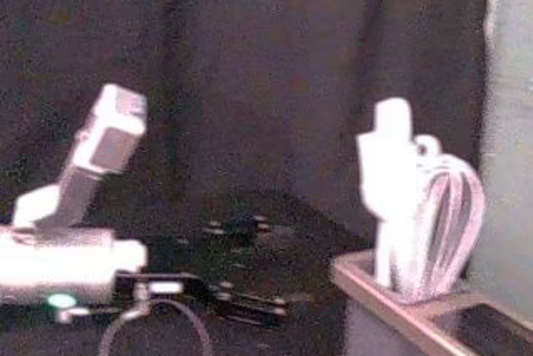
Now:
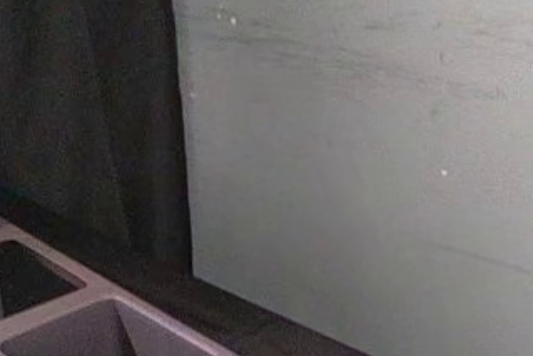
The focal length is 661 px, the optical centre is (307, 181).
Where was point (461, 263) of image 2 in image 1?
out of view
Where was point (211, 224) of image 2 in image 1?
[489, 276]
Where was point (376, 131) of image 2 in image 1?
out of view
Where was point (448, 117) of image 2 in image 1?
out of view
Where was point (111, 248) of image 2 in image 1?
hidden
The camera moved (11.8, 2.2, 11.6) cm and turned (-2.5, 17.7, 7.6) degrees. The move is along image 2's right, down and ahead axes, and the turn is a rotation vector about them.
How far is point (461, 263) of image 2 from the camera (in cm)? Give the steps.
Same point in image 1: out of view, so can't triangulate
Depth by eye ≈ 75.6 cm
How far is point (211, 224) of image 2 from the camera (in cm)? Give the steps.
Same point in image 1: (489, 276)
Lens distortion: small
Corrected for the turn = (489, 276) rotated by (2.5, -17.7, -7.6) degrees = (289, 233)
Parallax in x = 289 - 211 = 78 px
Pixels from centre = 289 - 307 = -18 px
Depth = (focal length × move right - pixels from centre × move ahead) / parallax = (661 × 11.8 - (-18) × 11.6) / 78 = (7799.8 - (-208.8)) / 78 = 8008.6 / 78 = 102.7 cm
